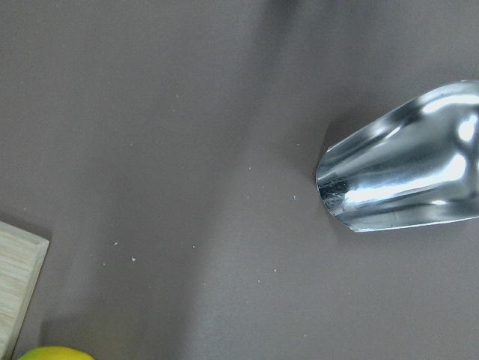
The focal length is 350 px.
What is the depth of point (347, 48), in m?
0.28
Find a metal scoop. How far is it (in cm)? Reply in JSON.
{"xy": [405, 172], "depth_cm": 26.5}
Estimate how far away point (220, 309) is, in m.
0.29
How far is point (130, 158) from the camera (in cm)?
28.5
